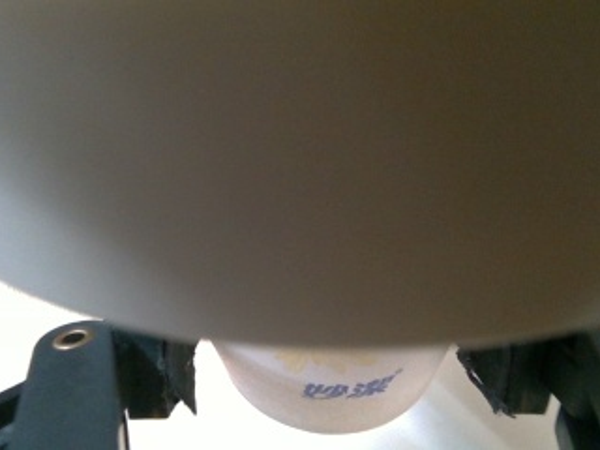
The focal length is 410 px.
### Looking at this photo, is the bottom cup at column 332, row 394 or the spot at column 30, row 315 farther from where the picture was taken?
the spot at column 30, row 315

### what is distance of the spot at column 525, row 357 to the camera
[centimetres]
The camera is 7.4 centimetres from the spot at column 525, row 357.

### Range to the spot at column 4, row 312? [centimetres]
Around 24.2 centimetres.

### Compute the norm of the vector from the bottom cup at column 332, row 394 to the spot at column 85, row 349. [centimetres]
It comes to 4.1 centimetres.

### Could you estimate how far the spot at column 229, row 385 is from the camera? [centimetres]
Estimated at 19.8 centimetres.

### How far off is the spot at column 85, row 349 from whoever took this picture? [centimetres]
Around 5.9 centimetres.

